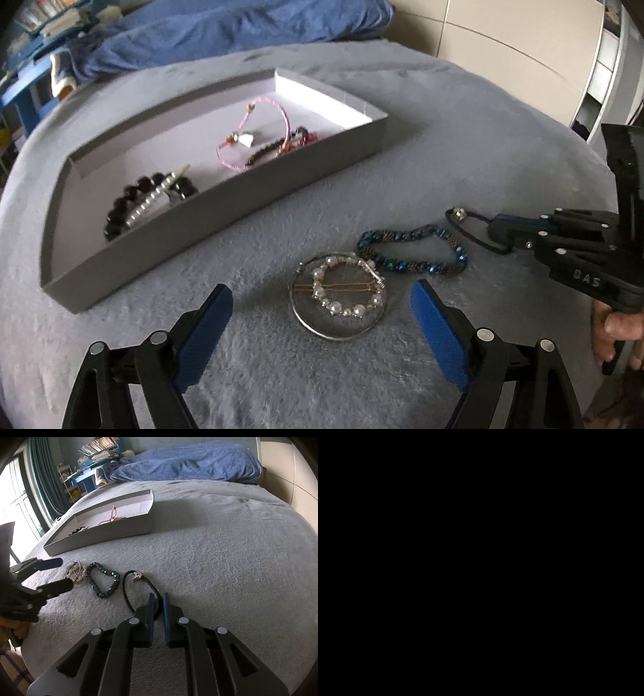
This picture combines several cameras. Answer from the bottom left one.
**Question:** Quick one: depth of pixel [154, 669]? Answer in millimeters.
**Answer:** 73

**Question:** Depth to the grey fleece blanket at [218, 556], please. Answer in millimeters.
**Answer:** 144

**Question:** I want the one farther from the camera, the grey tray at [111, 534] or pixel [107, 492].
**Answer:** pixel [107, 492]

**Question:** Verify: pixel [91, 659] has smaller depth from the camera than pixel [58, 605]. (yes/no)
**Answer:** Yes

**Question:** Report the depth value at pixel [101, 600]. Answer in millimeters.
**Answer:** 127

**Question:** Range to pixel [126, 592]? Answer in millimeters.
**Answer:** 131

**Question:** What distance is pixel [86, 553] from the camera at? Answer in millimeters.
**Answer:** 202

